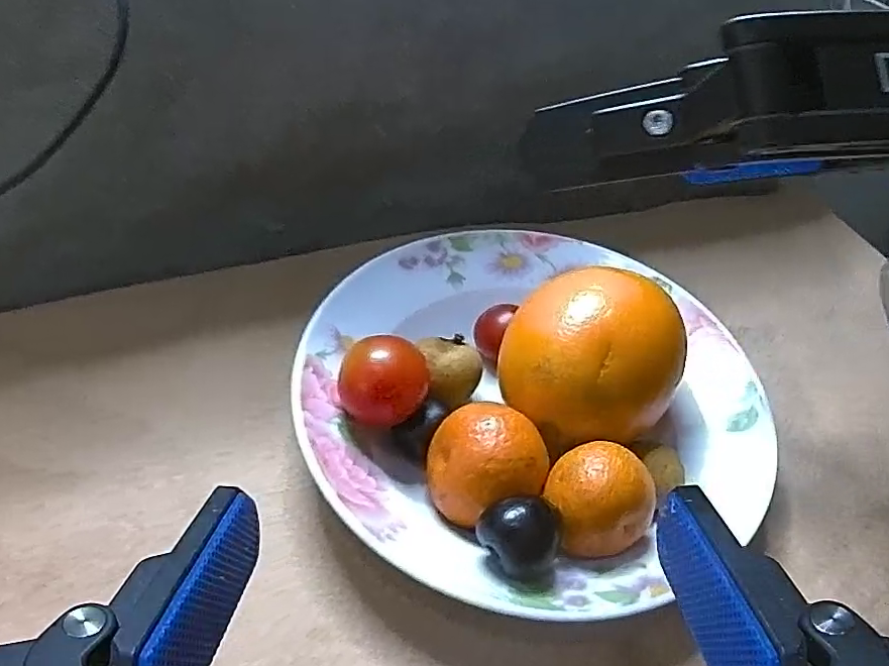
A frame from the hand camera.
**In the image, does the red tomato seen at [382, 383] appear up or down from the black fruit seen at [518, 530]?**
up

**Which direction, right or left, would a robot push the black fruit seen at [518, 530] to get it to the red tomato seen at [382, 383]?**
left

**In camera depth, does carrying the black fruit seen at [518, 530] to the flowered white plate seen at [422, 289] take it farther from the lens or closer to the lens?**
farther

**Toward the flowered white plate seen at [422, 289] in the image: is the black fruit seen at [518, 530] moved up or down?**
up

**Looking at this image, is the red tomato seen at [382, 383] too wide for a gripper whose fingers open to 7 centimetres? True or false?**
False.

